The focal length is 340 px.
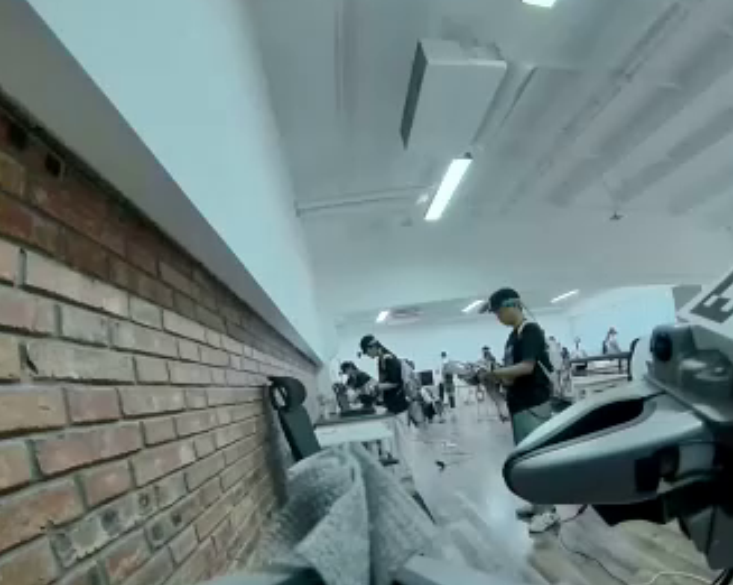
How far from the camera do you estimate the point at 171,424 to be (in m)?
0.596

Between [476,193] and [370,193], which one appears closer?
[370,193]

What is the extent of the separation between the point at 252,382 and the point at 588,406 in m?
1.302

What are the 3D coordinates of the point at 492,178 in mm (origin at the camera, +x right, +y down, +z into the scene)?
(1463, -1385, 4014)

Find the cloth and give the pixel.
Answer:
(346, 518)

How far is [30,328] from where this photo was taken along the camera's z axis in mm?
310

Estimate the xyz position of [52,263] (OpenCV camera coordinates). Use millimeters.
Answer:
(-430, -69, 375)

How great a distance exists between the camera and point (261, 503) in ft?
3.346

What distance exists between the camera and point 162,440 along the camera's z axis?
0.544m

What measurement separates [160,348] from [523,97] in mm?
3381

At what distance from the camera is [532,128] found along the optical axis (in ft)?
10.578

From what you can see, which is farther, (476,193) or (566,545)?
(476,193)

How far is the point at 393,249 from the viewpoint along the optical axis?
4.506 m

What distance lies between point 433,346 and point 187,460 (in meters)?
4.735

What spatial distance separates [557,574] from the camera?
116.8 cm

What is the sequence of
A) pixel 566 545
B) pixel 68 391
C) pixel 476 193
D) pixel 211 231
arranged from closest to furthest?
pixel 68 391 → pixel 211 231 → pixel 566 545 → pixel 476 193

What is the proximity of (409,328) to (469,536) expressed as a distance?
3559mm

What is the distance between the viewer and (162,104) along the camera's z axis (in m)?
0.501
